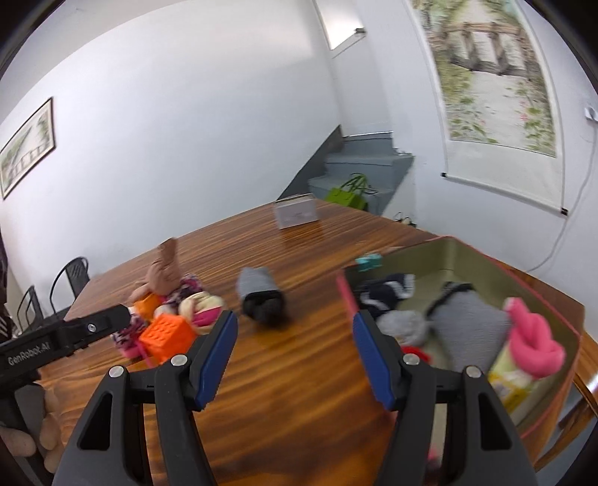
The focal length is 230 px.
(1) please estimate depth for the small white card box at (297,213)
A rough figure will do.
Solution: 23 in
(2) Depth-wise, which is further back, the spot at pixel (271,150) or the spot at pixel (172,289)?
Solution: the spot at pixel (271,150)
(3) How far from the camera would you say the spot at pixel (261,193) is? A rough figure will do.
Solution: 79 in
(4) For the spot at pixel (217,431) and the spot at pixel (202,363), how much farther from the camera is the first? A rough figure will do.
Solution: 3 in
